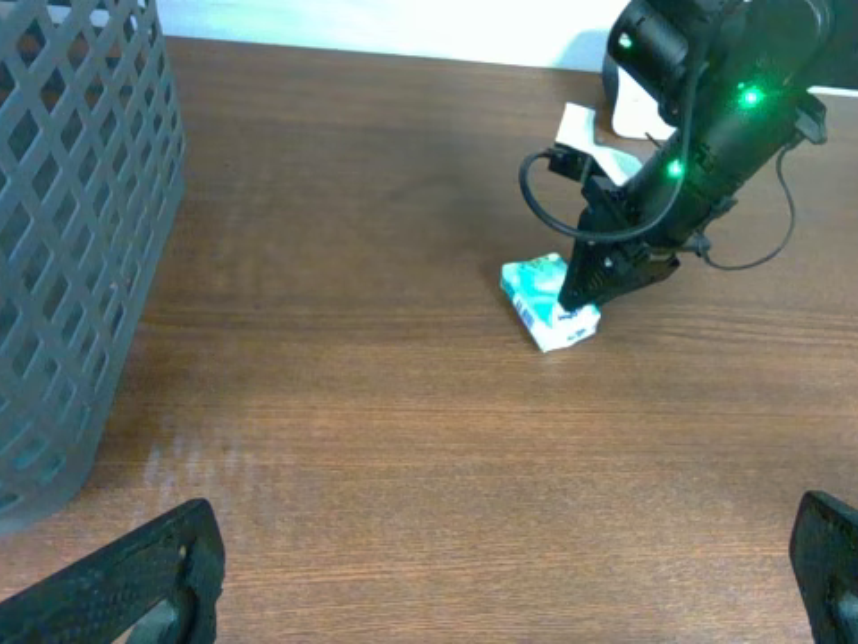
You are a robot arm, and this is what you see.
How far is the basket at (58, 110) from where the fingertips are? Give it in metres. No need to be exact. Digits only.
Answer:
0.31
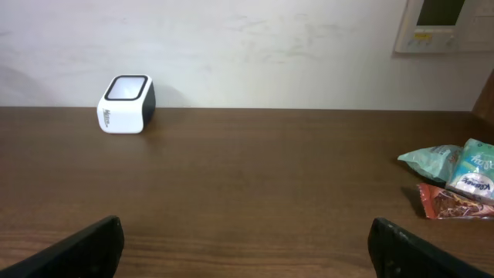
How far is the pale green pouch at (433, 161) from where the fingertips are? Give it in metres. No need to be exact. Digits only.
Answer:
0.40
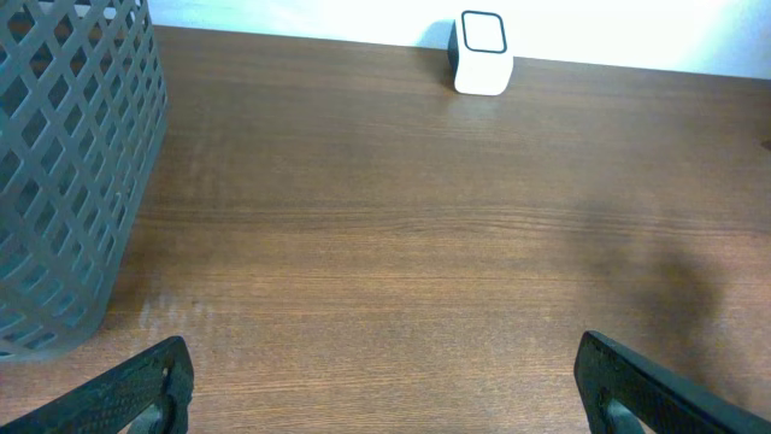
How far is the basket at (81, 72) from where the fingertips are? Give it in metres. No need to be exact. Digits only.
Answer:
0.32
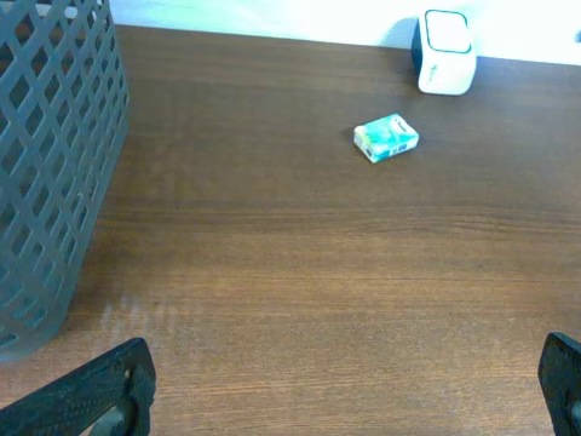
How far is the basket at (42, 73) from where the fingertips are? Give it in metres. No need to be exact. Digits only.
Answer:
0.32
